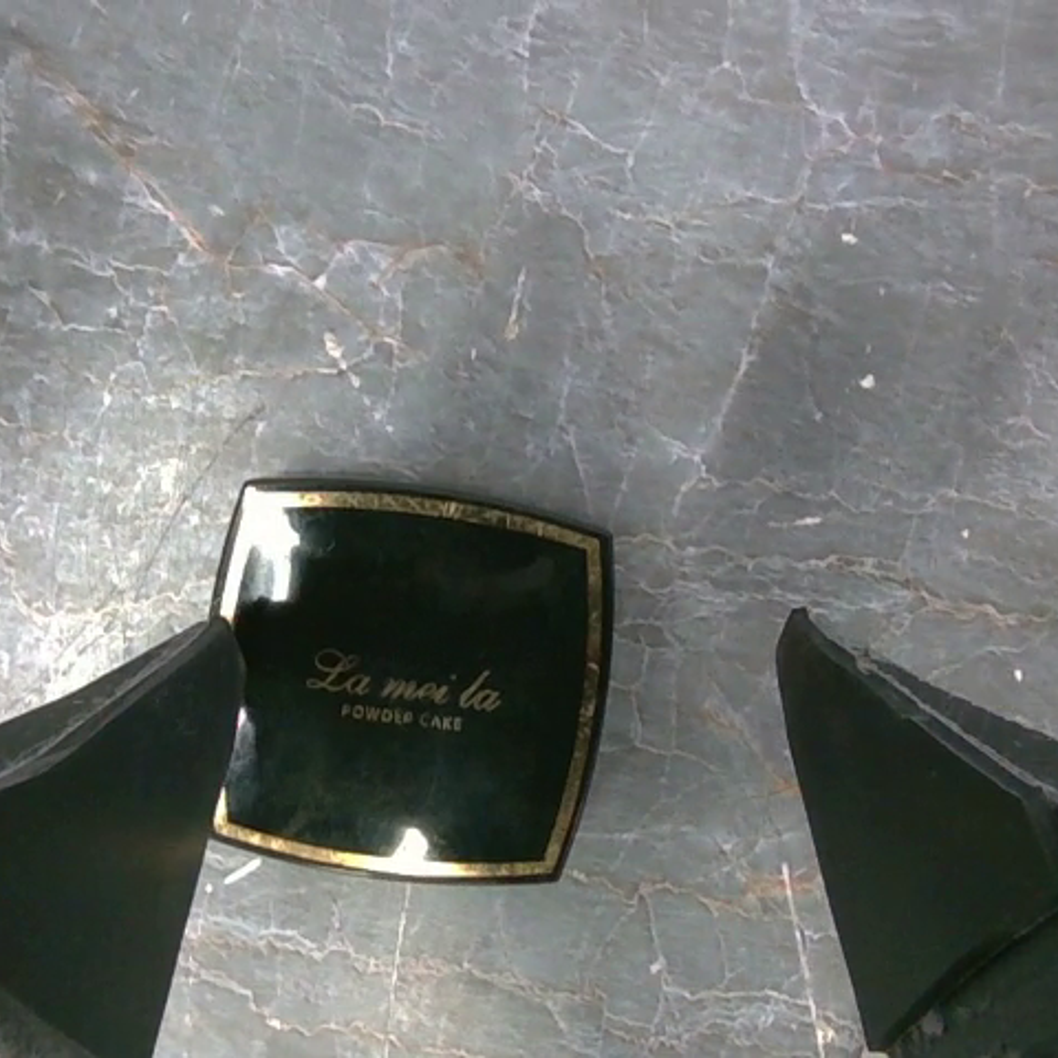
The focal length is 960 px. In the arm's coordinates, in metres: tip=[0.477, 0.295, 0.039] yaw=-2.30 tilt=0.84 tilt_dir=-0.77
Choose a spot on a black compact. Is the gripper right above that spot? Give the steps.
Black compact: pixel (415, 605)
Where the gripper would land: (505, 632)
Error right in the image ≈ -0.015 m
Error up in the image ≈ 0.004 m
Image right, in the arm's axes = (cos(yaw), sin(yaw)) = (cos(-2.30), sin(-2.30)) = (-0.666, -0.746)
Image up, in the arm's axes = (-sin(yaw), cos(yaw)) = (0.746, -0.666)
Move = error right × image right + error up × image up = -0.015 × (-0.666, -0.746) + 0.004 × (0.746, -0.666) = (0.013, 0.009) m
Target = tip + move = (0.477, 0.295) + (0.013, 0.009) = (0.490, 0.304) m
Distance to move = √(0.013² + 0.009²) = 0.016 m
Lined up (within 0.02 m)? 0.016 < 0.02, so yes
